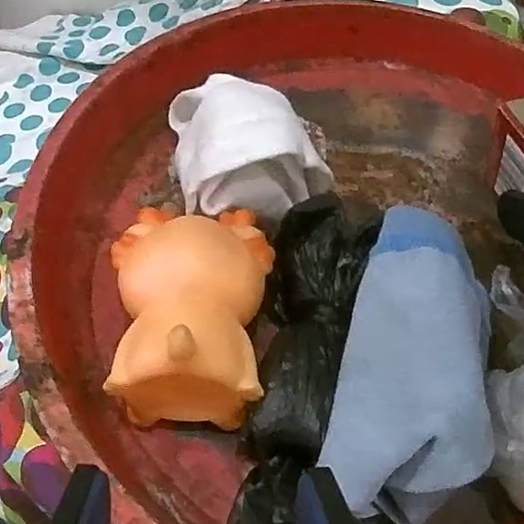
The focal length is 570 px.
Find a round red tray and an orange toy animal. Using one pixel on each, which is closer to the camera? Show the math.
Round red tray: pixel (402, 89), depth ≈ 29.1 cm
Orange toy animal: pixel (192, 276), depth ≈ 18.5 cm
Comparison: 18.5 < 29.1
Closer: orange toy animal
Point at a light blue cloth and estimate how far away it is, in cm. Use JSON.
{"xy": [407, 434], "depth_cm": 14.3}
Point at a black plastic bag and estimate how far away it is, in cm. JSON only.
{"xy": [326, 238], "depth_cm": 20.2}
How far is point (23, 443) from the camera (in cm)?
20.5
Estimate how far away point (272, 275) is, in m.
0.209
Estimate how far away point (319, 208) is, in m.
0.206
